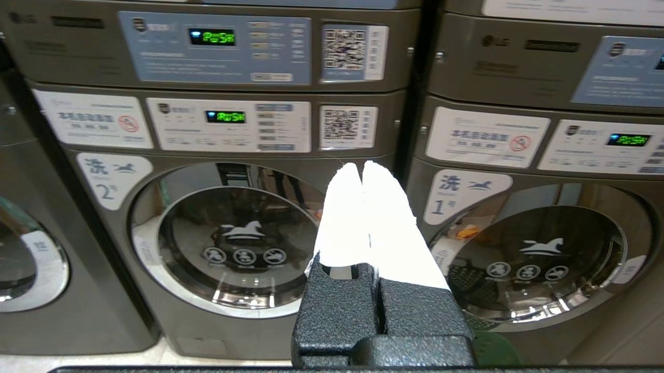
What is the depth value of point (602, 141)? Looks like 592 mm.
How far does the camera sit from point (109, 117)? 600 mm or so.
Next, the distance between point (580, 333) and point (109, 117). Approximately 1343 mm.
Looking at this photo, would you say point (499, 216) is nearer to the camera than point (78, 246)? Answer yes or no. yes
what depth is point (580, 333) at Estimated at 1008 mm.
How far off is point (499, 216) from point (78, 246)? About 1014 mm apart.
